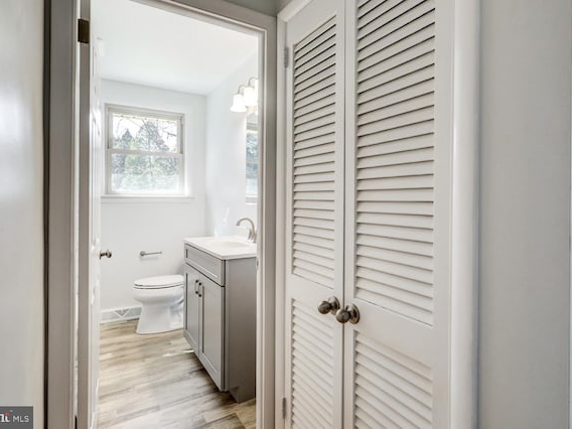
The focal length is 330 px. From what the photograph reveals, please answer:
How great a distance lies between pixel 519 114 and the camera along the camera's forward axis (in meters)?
0.71

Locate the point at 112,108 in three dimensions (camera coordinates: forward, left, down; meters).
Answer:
(3.38, 1.79, -1.09)

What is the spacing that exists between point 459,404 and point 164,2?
1638mm

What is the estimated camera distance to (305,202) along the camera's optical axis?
1.36 m

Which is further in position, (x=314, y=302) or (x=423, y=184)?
(x=314, y=302)

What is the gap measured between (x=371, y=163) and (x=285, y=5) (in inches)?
36.4

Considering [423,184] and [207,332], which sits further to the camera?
[207,332]

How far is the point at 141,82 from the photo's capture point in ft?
11.1

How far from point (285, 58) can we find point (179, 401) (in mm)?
2007

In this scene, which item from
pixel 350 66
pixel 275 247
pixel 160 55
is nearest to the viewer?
pixel 350 66

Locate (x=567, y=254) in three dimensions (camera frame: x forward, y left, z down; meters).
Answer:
(0.64, -0.54, 0.08)

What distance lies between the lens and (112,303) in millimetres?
3371

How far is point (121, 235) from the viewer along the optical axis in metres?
3.39

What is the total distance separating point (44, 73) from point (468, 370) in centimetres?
149

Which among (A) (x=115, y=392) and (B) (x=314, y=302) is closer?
(B) (x=314, y=302)

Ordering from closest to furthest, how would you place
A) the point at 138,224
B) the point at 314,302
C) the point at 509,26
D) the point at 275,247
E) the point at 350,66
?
the point at 509,26
the point at 350,66
the point at 314,302
the point at 275,247
the point at 138,224

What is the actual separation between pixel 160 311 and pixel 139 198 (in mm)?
1198

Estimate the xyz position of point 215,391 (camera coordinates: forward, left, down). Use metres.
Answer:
(2.12, 0.46, 1.14)

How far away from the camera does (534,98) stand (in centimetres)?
68

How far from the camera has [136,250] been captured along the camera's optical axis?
3469 millimetres

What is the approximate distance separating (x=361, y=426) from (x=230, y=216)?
2385 millimetres

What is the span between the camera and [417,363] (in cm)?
88

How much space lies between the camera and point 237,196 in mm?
3078
